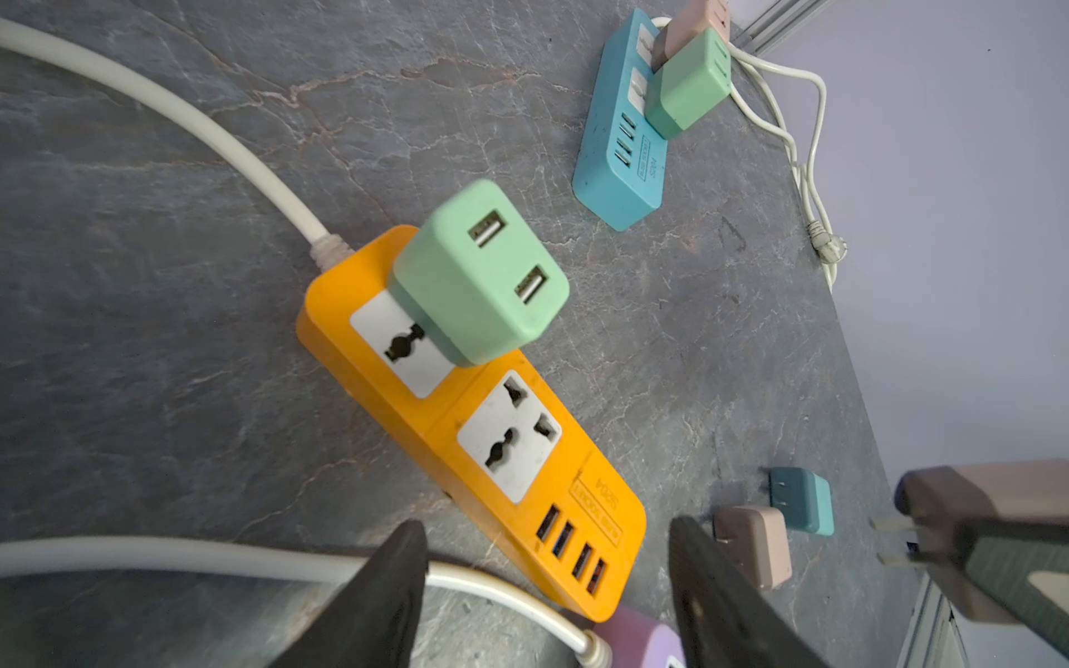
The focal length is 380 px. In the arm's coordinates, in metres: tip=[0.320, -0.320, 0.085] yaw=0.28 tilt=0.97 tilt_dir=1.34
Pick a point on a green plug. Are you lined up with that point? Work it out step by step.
Green plug: at (480, 271)
Where the gripper would land if it went straight down: (433, 519)
Gap right in the picture ≈ -0.023 m, ignoring height (the point only appears right of the landing spot because of the viewpoint)
Gap up in the picture ≈ 0.061 m
Picture right, in the arm's axes = (cos(yaw), sin(yaw)) = (cos(0.28), sin(0.28)) = (0.961, 0.276)
Picture up, in the arm's axes = (-sin(yaw), cos(yaw)) = (-0.276, 0.961)
Move = gap right × picture right + gap up × picture up = -0.023 × (0.961, 0.276) + 0.061 × (-0.276, 0.961) = (-0.039, 0.052) m
New position = tip + move = (0.320, -0.320) + (-0.039, 0.052) = (0.281, -0.268) m
Distance to move = √((-0.039)² + 0.052²) = 0.065 m
Lined up (within 0.02 m)? 0.065 ≥ 0.02, so no
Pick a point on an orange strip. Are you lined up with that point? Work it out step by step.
Orange strip: at (457, 399)
Where the gripper would land if it went straight down: (433, 519)
Gap right in the picture ≈ -0.008 m, ignoring height (the point only appears right of the landing spot because of the viewpoint)
Gap up in the picture ≈ 0.039 m
Picture right, in the arm's axes = (cos(yaw), sin(yaw)) = (cos(0.28), sin(0.28)) = (0.961, 0.276)
Picture up, in the arm's axes = (-sin(yaw), cos(yaw)) = (-0.276, 0.961)
Move = gap right × picture right + gap up × picture up = -0.008 × (0.961, 0.276) + 0.039 × (-0.276, 0.961) = (-0.018, 0.035) m
New position = tip + move = (0.320, -0.320) + (-0.018, 0.035) = (0.302, -0.285) m
Distance to move = √((-0.018)² + 0.035²) = 0.039 m
Lined up (within 0.02 m)? 0.039 ≥ 0.02, so no
